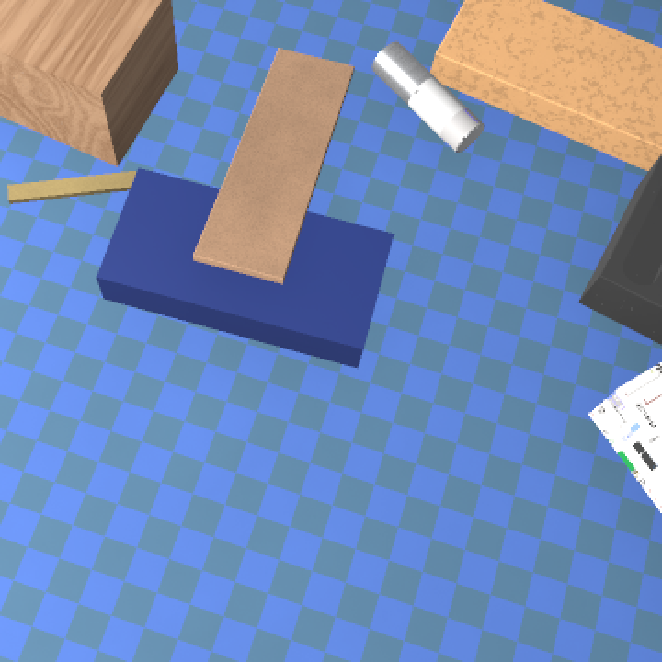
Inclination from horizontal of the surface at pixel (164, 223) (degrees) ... 0
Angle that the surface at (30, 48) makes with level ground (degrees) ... 0
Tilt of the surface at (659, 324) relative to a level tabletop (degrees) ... 90
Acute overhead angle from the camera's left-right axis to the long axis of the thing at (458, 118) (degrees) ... 49
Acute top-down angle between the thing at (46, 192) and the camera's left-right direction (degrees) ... 9
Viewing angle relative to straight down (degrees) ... 22
